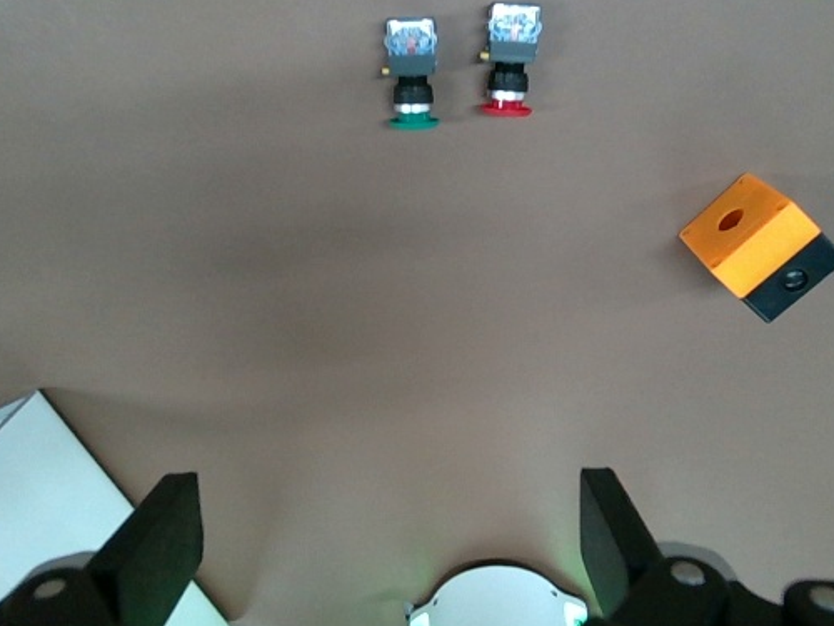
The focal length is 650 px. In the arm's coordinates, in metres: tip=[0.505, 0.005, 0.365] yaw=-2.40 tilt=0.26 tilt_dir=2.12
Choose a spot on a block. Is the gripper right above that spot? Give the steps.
Block: at (754, 239)
Going straight down, the gripper lands at: (438, 154)
Gap right in the picture: about 0.222 m
Gap up in the picture: about -0.043 m
Picture right, in the arm's axes = (cos(yaw), sin(yaw)) = (cos(-2.40), sin(-2.40)) = (-0.737, -0.675)
Picture up, in the arm's axes = (-sin(yaw), cos(yaw)) = (0.675, -0.737)
Move = gap right * picture right + gap up * picture up = 0.222 * (-0.737, -0.675) + (-0.043) * (0.675, -0.737) = (-0.193, -0.118) m
New position = tip + move = (0.505, 0.005) + (-0.193, -0.118) = (0.312, -0.113) m
Length of the move = sqrt((-0.193)^2 + (-0.118)^2) = 0.226 m
Lined up (within 0.02 m)? 0.226 >= 0.02, so no
